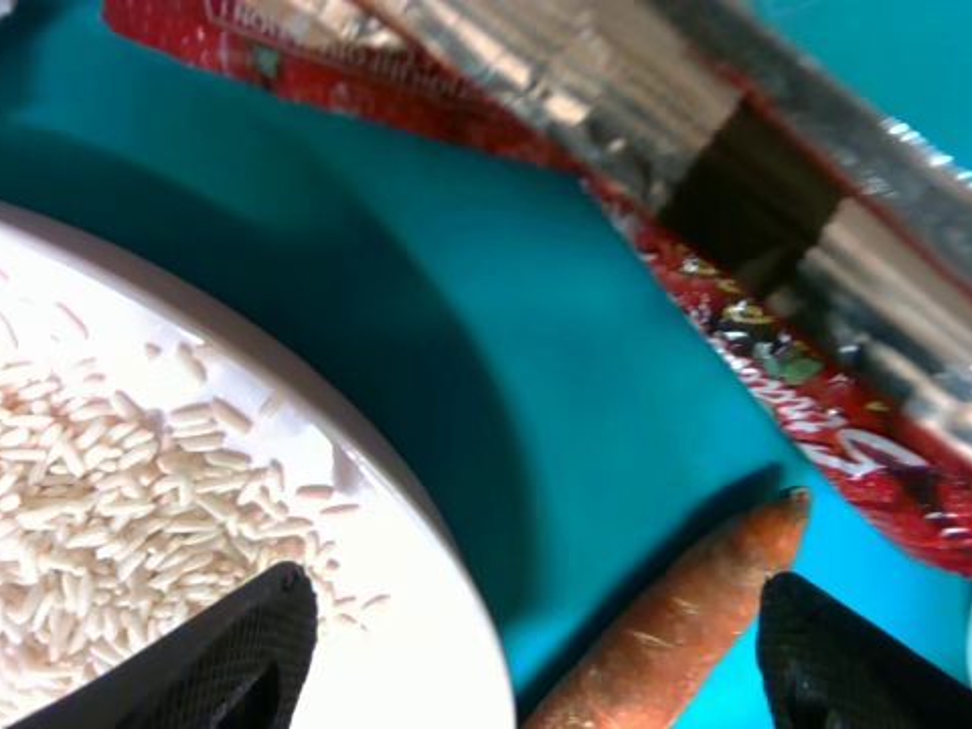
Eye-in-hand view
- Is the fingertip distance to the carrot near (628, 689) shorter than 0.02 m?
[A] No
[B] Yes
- [A] No
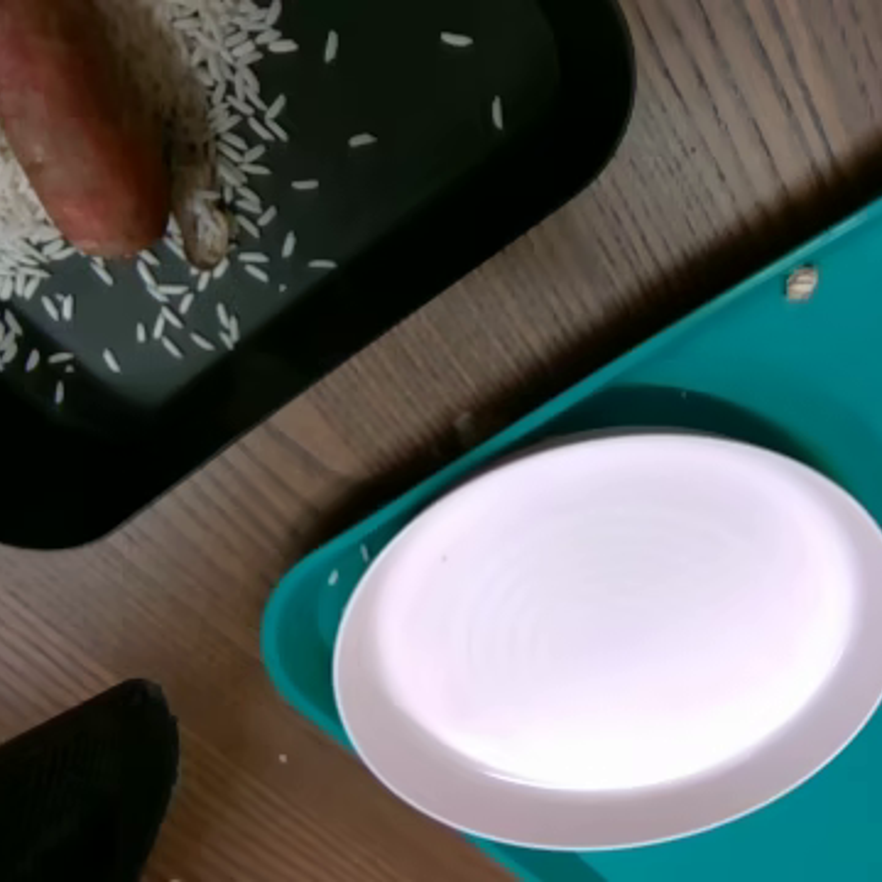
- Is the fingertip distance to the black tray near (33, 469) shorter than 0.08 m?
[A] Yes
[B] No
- [B] No
